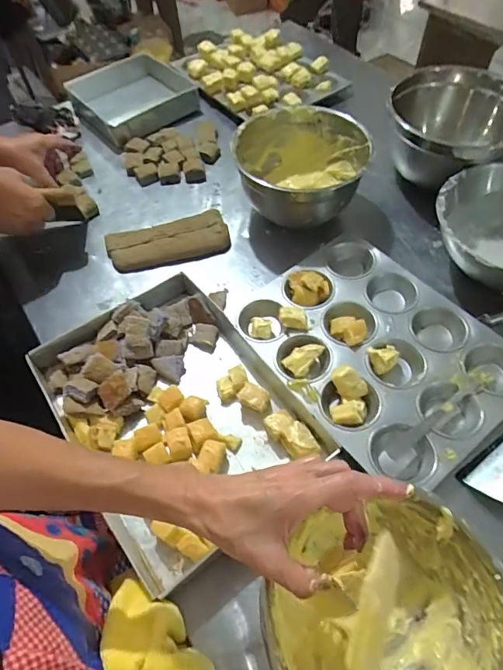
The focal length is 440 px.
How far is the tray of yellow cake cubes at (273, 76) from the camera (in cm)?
93.8
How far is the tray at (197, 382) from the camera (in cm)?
53.1
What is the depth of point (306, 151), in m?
0.655
